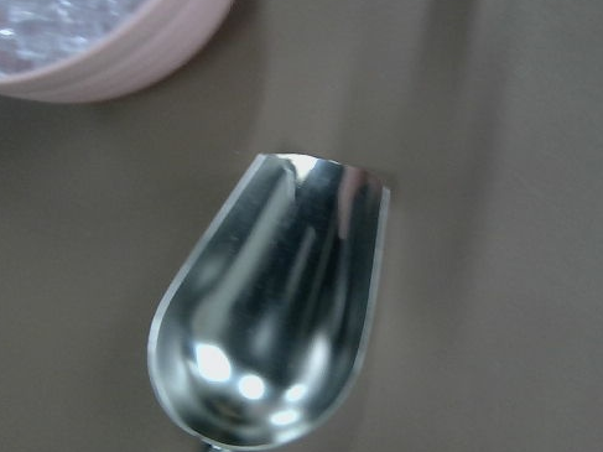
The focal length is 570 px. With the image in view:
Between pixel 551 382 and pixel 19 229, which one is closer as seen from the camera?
pixel 551 382

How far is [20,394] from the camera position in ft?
1.145

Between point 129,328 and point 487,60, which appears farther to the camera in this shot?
point 129,328

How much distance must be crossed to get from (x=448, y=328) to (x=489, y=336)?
0.020 meters

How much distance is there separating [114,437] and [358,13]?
28.0 cm

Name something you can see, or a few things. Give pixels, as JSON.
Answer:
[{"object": "metal scoop", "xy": [274, 327]}]

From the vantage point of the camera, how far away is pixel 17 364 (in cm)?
35.4

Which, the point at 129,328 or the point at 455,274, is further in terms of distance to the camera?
the point at 129,328

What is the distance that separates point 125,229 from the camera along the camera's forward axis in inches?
13.81

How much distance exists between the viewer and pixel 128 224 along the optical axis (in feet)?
1.151

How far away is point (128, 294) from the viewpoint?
1.119 feet

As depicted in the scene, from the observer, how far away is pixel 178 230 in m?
0.340

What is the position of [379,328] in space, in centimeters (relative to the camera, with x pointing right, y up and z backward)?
(4.0, -5.3, -29.2)

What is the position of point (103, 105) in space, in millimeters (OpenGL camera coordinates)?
(-127, 77, -375)

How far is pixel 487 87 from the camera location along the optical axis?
305mm

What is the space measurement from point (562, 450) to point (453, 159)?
0.151 meters

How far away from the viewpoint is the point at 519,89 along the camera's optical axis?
0.299 m

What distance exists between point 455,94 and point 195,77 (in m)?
0.159
